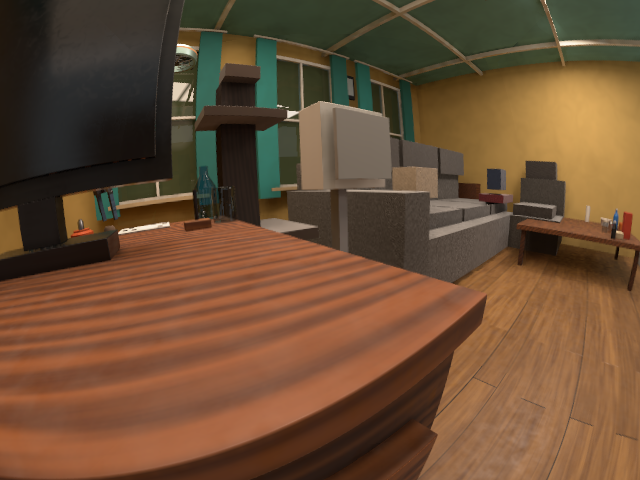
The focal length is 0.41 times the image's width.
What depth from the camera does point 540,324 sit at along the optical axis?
47.19 inches

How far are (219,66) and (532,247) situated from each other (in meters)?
4.362

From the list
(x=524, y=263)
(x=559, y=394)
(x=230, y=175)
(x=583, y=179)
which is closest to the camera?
(x=559, y=394)

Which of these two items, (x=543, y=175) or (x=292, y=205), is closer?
(x=292, y=205)

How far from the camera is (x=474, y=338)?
1.231m

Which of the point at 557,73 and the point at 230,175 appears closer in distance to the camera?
the point at 230,175

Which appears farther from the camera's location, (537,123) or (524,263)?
(537,123)

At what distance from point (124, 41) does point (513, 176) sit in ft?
16.086

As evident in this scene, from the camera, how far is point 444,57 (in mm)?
3226

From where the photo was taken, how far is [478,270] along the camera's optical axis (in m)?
2.263

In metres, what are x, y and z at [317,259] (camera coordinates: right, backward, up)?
(-0.004, -0.417, -0.031)

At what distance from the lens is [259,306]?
25.8cm

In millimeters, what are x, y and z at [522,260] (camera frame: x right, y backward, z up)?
(2190, -2248, -222)

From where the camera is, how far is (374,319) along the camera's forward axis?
0.733ft

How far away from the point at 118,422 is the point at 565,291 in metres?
2.657

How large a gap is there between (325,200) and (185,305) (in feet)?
6.003

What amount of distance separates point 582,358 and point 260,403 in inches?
65.39

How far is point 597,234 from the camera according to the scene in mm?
1551

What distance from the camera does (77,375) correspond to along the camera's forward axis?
11.9 cm

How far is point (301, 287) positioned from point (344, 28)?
3711mm

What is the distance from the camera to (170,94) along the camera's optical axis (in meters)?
0.493

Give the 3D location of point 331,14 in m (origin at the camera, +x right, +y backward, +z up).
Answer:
(0.138, -2.334, 2.706)

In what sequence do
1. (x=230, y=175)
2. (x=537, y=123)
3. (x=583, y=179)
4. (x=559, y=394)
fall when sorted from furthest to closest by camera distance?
(x=537, y=123) > (x=583, y=179) > (x=230, y=175) > (x=559, y=394)
